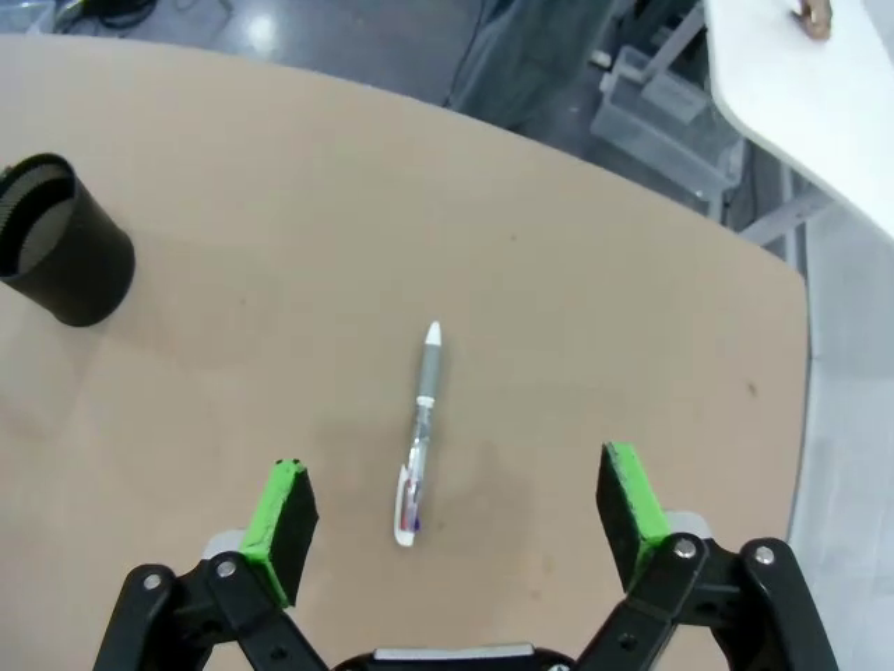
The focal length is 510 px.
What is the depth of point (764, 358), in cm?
38.2
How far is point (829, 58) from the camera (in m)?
0.582
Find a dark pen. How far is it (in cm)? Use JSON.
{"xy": [421, 427], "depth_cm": 31.2}
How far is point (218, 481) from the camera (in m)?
0.287
